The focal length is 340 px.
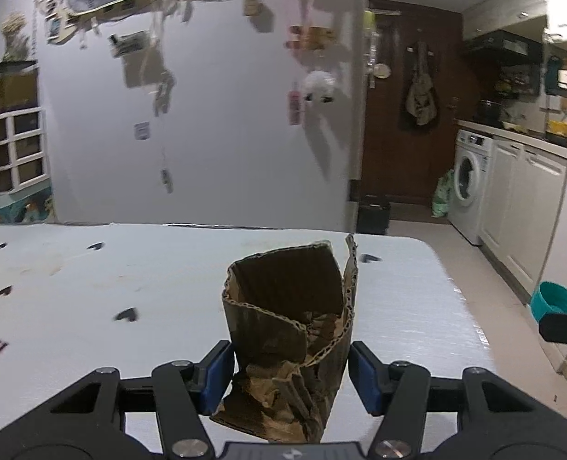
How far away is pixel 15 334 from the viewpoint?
0.946 feet

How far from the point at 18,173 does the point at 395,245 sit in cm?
124.5

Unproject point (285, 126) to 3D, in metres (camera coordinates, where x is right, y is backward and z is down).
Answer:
(0.004, -0.992, -0.310)

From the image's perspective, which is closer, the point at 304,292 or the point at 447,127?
the point at 304,292

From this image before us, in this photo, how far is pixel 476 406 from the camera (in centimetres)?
6.8

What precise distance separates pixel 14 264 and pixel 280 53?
853mm

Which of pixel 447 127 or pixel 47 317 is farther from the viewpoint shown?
pixel 447 127

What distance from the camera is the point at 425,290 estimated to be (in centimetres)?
37.8

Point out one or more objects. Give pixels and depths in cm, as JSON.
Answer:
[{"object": "table", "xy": [85, 301], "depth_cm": 35.7}]

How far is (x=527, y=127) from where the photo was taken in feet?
7.13

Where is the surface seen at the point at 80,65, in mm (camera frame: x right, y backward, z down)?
(-720, -975, -614)

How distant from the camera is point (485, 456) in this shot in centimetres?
4.6

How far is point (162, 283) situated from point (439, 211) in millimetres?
2941

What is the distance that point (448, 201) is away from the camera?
2.82 m

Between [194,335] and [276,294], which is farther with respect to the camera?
[194,335]

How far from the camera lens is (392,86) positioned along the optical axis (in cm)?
274.7

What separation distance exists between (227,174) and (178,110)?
26.4 centimetres

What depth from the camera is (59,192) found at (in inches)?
46.01
